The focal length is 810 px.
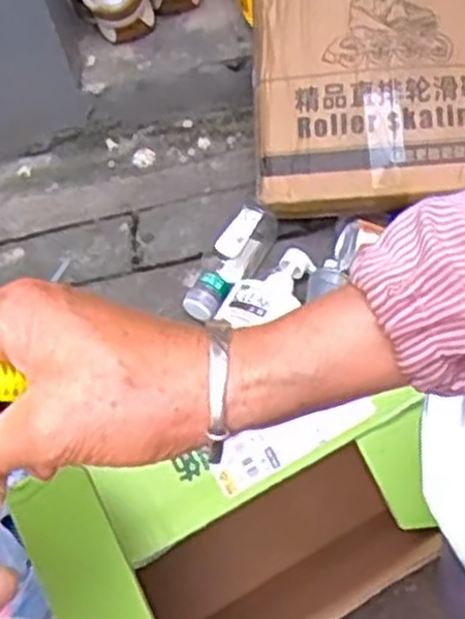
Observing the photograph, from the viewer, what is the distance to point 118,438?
0.30 m

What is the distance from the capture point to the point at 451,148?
944mm

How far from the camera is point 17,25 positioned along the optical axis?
1105 millimetres

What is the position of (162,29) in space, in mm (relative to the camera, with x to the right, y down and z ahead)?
(-107, -429, 1236)

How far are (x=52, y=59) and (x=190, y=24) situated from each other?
23.0 centimetres

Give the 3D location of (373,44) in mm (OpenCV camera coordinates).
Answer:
(169, -317, 955)

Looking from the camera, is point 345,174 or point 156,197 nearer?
point 345,174

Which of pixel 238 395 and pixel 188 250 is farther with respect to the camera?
pixel 188 250

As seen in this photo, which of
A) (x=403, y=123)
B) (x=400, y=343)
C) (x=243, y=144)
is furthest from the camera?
(x=243, y=144)

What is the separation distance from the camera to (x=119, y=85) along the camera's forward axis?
1.16 metres

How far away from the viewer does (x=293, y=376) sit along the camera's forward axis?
0.987 ft

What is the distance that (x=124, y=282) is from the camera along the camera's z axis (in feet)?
3.49

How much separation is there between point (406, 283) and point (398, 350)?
2.5 cm

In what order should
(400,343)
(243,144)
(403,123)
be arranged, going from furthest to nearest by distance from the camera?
(243,144), (403,123), (400,343)

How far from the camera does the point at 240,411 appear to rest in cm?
30.4

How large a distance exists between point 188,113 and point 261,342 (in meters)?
0.96

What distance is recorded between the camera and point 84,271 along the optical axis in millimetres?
1083

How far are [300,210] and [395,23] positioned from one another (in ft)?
0.82

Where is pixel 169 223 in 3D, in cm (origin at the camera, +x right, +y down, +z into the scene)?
(-8.5, -11.8, 111.6)

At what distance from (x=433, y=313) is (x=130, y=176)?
950 millimetres

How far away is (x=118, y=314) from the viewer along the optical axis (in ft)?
1.02

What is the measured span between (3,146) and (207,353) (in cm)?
100.2

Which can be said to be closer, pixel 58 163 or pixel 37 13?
pixel 37 13
